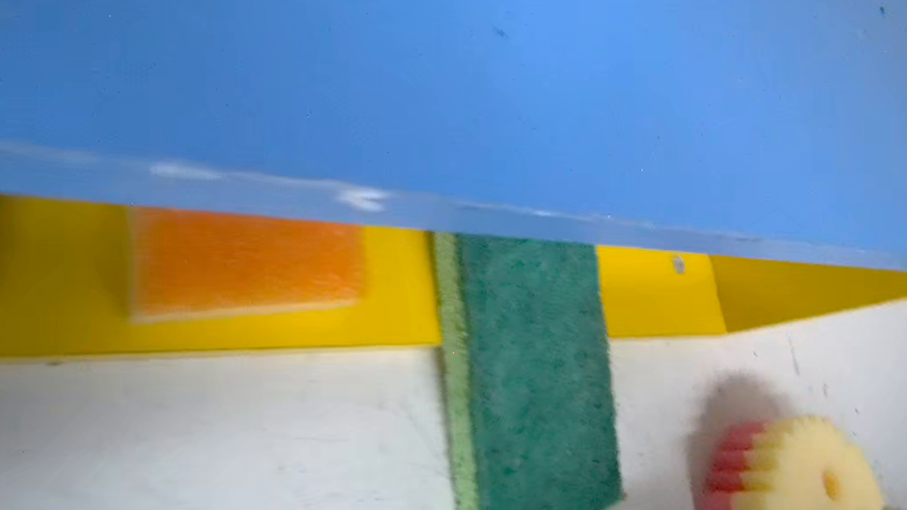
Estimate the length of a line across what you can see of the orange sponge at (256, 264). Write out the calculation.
True span ≈ 6.8 cm
Edge pixels: (132, 264), (365, 264)
Span in pixels = 365 - 132 = 233 px
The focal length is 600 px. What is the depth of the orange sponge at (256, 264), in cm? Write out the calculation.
Distance from the camera = focal length * true span / span in pixels = 600 * 6.8 / 233 = 17.5 cm
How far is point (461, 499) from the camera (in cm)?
22.7
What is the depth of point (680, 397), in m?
0.317
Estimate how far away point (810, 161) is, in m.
0.154
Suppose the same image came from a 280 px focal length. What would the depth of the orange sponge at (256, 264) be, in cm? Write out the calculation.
Distance from the camera = focal length * true span / span in pixels = 280 * 6.8 / 233 = 8.2 cm
